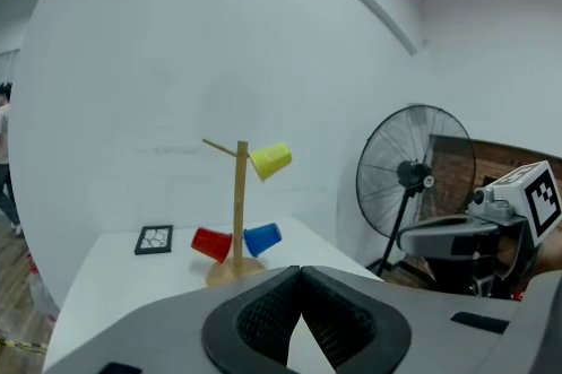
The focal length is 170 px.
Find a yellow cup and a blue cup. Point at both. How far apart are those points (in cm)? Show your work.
Yellow cup: at (270, 161), depth ≈ 33.2 cm
Blue cup: at (264, 238), depth ≈ 37.6 cm
Offset in the image plane ≈ 17.3 cm
Depth offset = 37.6 - 33.2 = 4.4 cm
Straight-line distance = sqrt(offset in the image plane^2 + depth offset^2) = sqrt(17.3^2 + 4.4^2) = 17.9 cm
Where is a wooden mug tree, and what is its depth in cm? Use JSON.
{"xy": [241, 199], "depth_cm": 34.9}
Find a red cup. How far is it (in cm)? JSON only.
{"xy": [213, 243], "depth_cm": 33.3}
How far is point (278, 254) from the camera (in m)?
0.527
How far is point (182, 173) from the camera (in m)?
0.534
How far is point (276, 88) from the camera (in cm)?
63.9
